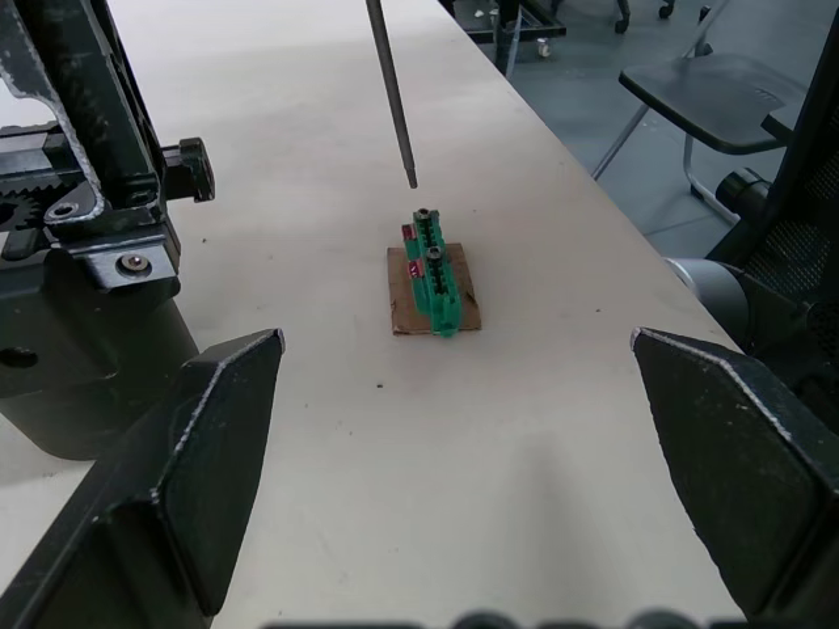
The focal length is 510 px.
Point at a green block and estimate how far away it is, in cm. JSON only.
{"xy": [435, 294], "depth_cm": 15.5}
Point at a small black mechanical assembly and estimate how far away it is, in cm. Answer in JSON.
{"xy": [95, 334], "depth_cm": 9.7}
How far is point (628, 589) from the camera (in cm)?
10.8
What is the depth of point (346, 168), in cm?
22.3
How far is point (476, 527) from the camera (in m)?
0.118
